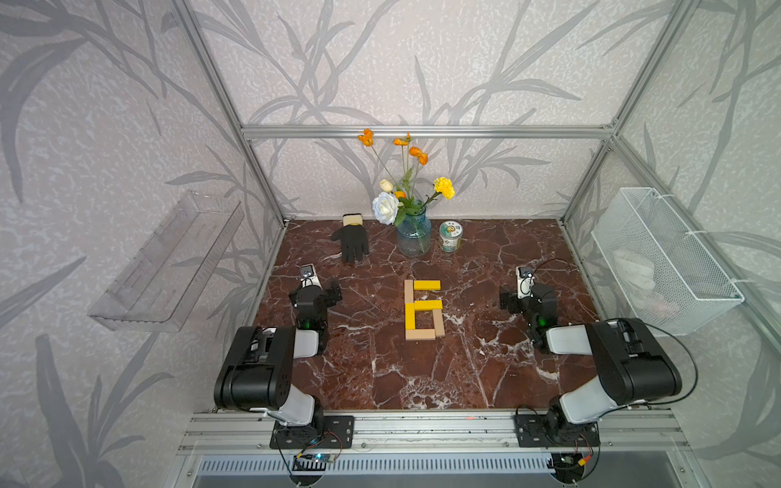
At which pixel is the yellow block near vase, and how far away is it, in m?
(417, 285), 1.031 m
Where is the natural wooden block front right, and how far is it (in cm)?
(438, 326), 92.8 cm
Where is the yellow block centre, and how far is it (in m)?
(420, 304), 0.978 m
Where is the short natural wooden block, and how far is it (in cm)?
(408, 284), 102.5 cm
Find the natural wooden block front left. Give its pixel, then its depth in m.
(428, 334), 0.912 m
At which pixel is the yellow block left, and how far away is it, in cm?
(410, 308), 96.8 cm
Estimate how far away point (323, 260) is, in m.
1.10
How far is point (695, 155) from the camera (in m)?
0.72
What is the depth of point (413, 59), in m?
0.82
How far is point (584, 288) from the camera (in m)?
1.04
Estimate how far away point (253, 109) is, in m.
0.92
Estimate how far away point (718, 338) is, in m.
0.67
